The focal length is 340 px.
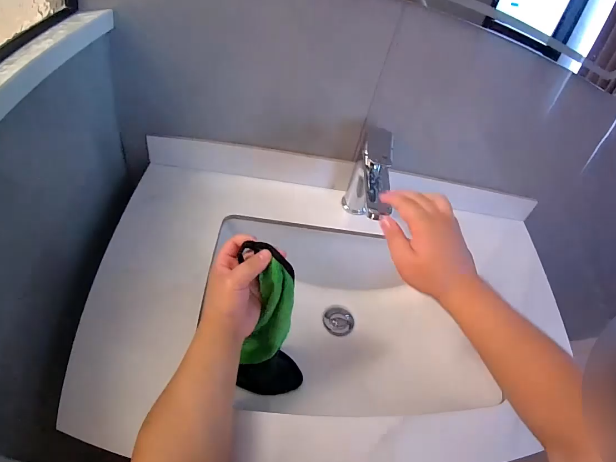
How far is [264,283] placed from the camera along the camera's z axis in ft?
1.376

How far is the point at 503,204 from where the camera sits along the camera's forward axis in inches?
25.07

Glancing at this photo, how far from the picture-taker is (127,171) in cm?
54.1

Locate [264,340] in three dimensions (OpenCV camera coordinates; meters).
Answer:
(-0.062, 0.147, 0.446)

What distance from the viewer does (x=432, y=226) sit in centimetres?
34.9

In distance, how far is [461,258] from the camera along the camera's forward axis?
1.119 feet

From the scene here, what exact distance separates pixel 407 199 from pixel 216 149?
0.356m

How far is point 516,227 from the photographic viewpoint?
0.629 meters

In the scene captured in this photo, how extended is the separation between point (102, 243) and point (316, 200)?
0.377m

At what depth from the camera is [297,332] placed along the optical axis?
1.965ft

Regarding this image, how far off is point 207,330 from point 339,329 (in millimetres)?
309

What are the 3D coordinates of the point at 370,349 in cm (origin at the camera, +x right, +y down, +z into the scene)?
(9.9, 19.7, 53.4)

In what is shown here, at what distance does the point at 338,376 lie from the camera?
0.488 meters

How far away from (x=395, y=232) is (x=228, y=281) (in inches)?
7.72

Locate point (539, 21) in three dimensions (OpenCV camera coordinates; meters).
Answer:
(1.496, -1.426, 1.579)

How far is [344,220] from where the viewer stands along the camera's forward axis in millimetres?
616

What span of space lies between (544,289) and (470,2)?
0.516m

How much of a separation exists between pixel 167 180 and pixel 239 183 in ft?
0.459

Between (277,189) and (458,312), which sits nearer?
(458,312)
